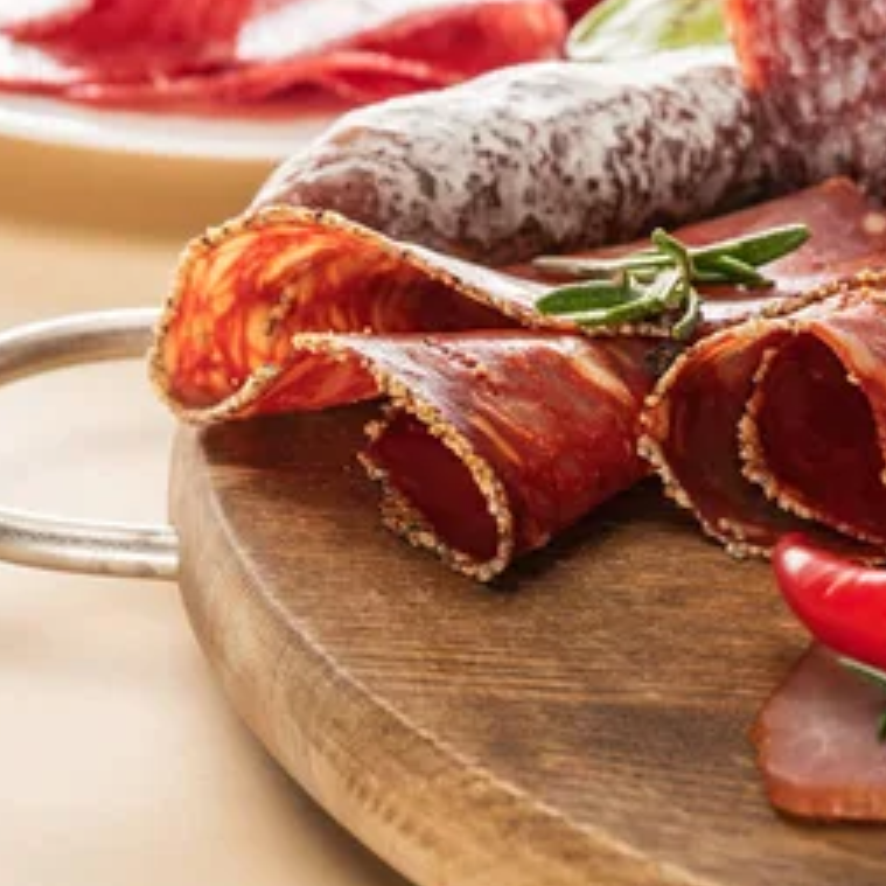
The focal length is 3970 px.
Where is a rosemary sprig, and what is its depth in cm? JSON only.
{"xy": [660, 281], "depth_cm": 64.9}
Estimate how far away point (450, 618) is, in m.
0.602
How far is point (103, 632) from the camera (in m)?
0.662
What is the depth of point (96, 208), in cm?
85.7
